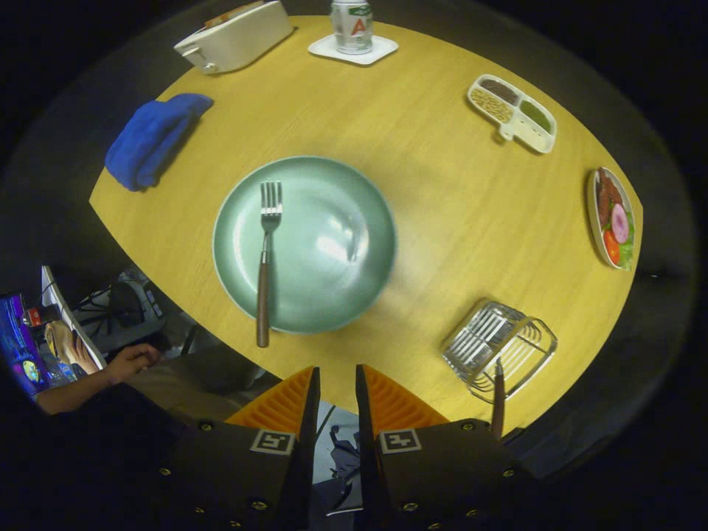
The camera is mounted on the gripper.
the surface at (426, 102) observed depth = 24.9 centimeters
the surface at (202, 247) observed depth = 28.1 centimeters
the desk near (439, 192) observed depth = 26.3 centimeters
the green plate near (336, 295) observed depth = 27.1 centimeters
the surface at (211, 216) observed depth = 27.6 centimeters
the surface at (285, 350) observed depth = 29.2 centimeters
